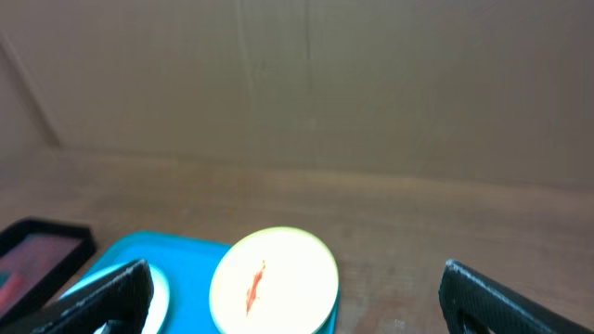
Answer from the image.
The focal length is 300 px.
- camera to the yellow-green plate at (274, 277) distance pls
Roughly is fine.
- 468 millimeters
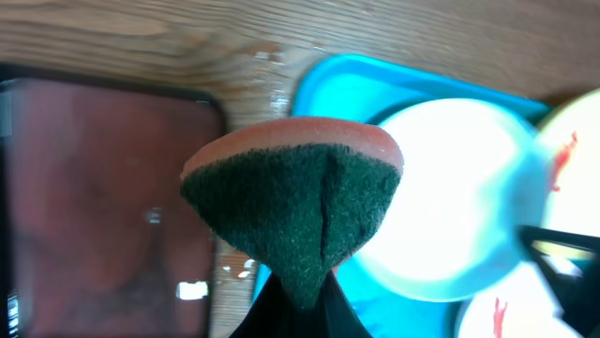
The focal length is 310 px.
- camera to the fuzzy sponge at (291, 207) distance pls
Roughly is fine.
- 70 millimeters
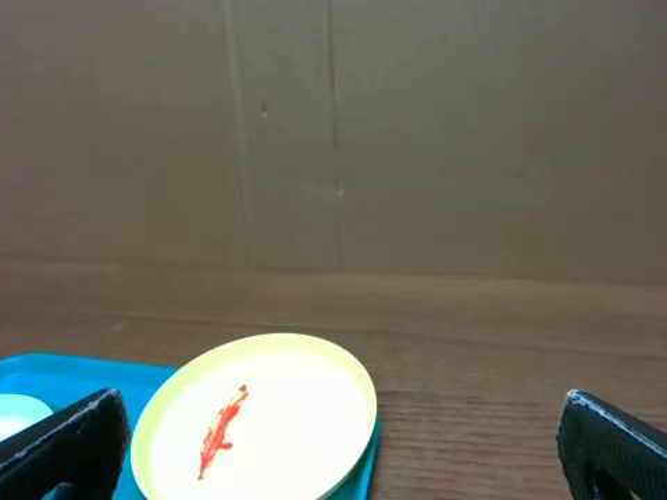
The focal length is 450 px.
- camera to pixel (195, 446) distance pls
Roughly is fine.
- 354 millimeters
